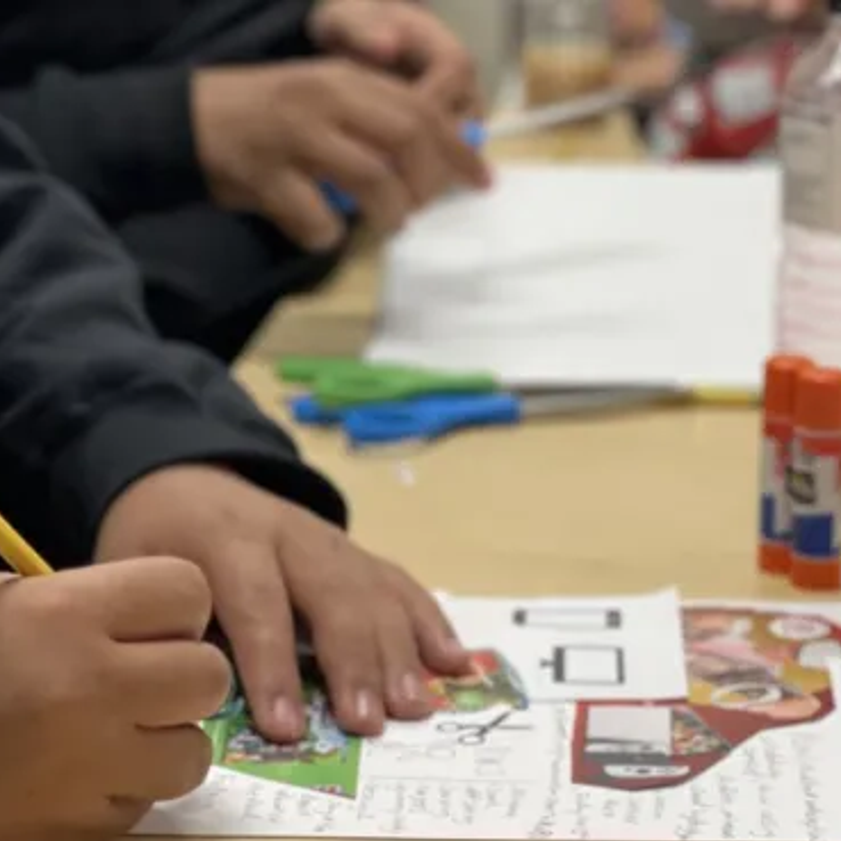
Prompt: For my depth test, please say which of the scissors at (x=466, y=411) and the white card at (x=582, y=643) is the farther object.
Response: The scissors

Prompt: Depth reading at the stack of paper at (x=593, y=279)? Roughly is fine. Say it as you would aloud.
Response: One hundred sixty-seven centimetres

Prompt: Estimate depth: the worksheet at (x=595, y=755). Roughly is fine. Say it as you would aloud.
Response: One hundred fourteen centimetres

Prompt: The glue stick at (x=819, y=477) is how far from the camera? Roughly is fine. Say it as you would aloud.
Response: One hundred twenty-seven centimetres

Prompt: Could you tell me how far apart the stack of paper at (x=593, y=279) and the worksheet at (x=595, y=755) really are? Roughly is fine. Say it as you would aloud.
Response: Fifty-seven centimetres

